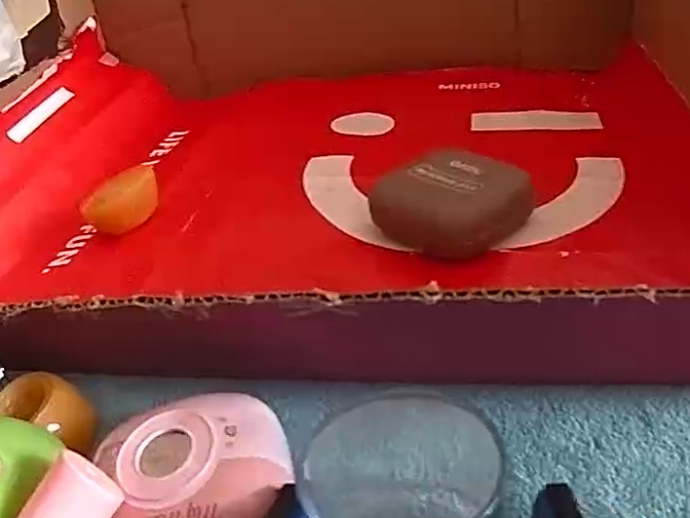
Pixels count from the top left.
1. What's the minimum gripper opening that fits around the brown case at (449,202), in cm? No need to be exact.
Roughly 6 cm.
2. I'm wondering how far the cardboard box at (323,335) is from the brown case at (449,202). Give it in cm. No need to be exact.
About 7 cm apart.
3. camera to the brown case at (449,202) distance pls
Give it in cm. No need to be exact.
Around 19 cm.
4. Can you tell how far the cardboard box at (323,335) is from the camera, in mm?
Its depth is about 137 mm.
